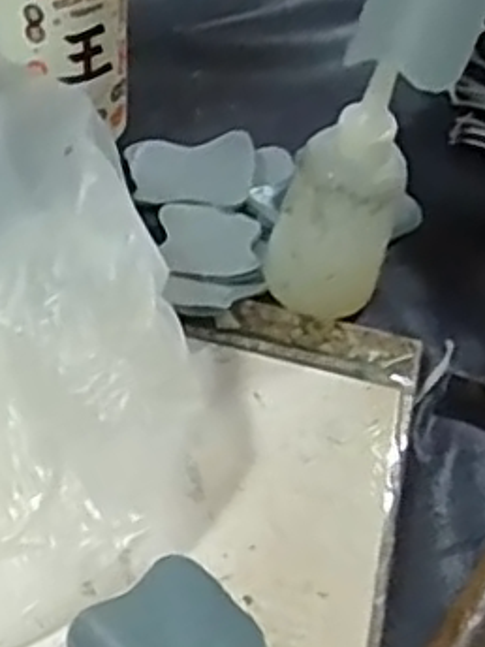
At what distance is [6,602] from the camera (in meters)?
0.417

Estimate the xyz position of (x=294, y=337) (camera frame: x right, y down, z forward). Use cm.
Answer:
(2.7, 0.8, 56.8)

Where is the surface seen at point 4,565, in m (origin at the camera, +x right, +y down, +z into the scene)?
(-0.100, 0.102, 0.428)

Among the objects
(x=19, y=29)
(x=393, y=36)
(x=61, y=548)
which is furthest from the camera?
(x=19, y=29)

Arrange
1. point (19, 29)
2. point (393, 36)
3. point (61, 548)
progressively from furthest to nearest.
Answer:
1. point (19, 29)
2. point (393, 36)
3. point (61, 548)

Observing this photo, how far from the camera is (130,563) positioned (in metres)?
0.447

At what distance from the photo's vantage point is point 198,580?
44.7cm

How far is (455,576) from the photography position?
1.600ft

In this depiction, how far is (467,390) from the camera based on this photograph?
558 millimetres

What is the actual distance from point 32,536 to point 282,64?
40.7 cm

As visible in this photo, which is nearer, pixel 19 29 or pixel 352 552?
pixel 352 552

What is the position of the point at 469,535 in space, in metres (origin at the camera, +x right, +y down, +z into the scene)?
(0.110, 0.103, 0.508)

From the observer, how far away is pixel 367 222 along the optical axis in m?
0.562

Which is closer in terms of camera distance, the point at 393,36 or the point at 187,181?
the point at 393,36

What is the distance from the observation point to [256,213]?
2.093 ft

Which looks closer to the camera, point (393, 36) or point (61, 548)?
point (61, 548)

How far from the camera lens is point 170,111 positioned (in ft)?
2.370

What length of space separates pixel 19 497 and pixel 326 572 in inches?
5.50

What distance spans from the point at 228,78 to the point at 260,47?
0.108 feet

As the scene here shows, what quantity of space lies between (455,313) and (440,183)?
9.7 centimetres

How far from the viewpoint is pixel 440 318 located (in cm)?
60.9

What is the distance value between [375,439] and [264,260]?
0.142 metres

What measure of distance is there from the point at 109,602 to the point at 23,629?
38 millimetres
